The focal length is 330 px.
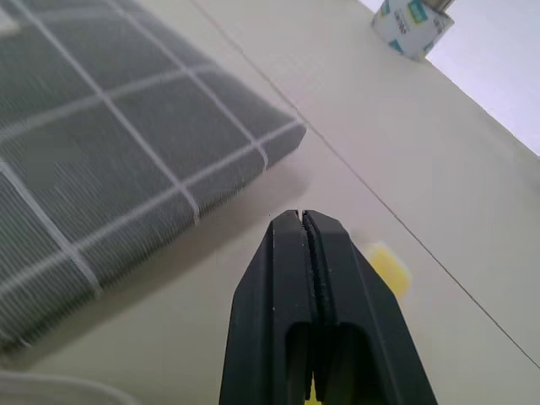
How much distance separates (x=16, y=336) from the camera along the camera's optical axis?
9.0 centimetres

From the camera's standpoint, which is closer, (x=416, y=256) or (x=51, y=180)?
(x=51, y=180)

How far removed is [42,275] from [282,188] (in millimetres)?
104

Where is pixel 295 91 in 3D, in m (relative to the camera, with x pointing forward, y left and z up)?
(0.266, -0.024, 0.089)

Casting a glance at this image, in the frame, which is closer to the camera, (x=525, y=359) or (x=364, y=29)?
(x=525, y=359)

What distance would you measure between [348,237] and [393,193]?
169 mm

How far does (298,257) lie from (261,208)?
3.04 inches

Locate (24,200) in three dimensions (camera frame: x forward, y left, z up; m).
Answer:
(0.107, 0.078, 0.001)

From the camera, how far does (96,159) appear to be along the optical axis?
0.418 ft

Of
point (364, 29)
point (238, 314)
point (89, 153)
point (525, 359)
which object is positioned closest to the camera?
point (238, 314)

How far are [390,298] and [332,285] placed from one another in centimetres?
1.3

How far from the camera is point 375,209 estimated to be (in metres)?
0.207

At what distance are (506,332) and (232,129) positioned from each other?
7.36 inches

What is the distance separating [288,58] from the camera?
0.997 feet

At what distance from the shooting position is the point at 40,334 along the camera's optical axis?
96mm

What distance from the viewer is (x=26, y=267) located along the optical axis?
9.5cm

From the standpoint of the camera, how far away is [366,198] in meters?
0.211

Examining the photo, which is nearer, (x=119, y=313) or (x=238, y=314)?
(x=238, y=314)

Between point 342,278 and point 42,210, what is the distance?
0.100 meters

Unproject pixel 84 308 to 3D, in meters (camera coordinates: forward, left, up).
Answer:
(0.106, 0.058, -0.034)

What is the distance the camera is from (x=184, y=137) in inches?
5.69

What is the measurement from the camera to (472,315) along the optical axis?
0.180 metres

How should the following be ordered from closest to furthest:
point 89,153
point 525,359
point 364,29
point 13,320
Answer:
point 13,320, point 89,153, point 525,359, point 364,29
